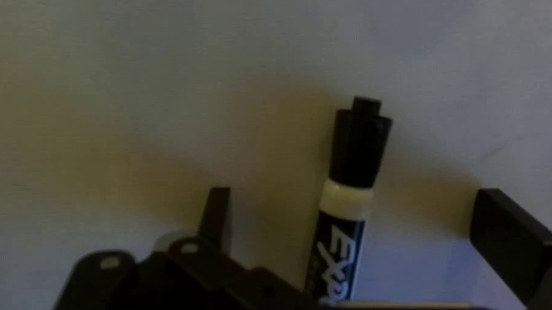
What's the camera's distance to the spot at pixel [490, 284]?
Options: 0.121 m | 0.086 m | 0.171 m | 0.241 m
0.171 m

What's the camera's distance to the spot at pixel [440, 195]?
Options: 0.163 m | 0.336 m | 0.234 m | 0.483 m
0.163 m

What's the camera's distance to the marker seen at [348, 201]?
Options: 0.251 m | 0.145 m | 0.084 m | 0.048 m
0.145 m

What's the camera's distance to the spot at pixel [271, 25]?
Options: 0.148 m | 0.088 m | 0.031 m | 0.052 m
0.148 m

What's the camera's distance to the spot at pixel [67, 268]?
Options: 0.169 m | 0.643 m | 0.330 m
0.169 m

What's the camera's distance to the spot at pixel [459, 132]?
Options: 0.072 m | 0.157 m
0.157 m

